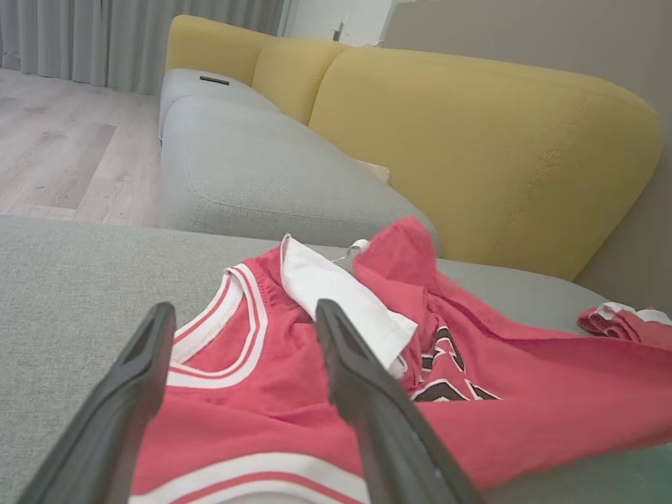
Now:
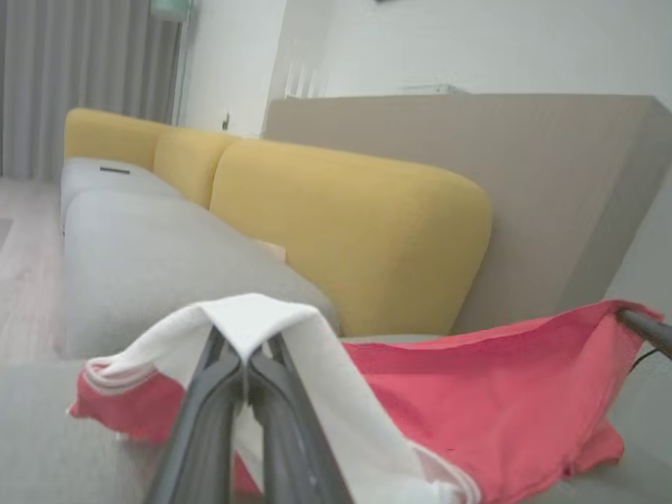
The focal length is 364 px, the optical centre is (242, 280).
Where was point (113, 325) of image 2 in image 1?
[206, 214]
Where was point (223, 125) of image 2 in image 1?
[335, 35]
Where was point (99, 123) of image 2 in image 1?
[203, 31]
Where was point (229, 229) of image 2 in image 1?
[329, 145]
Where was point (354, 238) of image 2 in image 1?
[477, 157]
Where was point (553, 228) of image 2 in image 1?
out of view
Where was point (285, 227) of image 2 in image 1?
[393, 146]
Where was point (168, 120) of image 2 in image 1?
[273, 33]
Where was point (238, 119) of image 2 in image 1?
[351, 30]
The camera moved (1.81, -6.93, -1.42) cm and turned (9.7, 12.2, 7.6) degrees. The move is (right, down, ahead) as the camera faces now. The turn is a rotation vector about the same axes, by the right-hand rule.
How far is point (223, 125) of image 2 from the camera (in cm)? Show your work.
Same point in image 1: (335, 35)
Lens distortion: small
Corrected for the turn = (335, 35) rotated by (-9.7, -12.2, -7.6) degrees = (225, 116)
Shift in y = 116 - 125 = -9 px, too small to triangulate
Depth: about 235.9 cm
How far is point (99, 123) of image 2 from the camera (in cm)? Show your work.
Same point in image 1: (203, 31)
Lens distortion: small
Corrected for the turn = (203, 31) rotated by (-9.7, -12.2, -7.6) degrees = (101, 114)
Shift in y = 114 - 123 = -9 px, too small to triangulate
Depth: about 256.1 cm
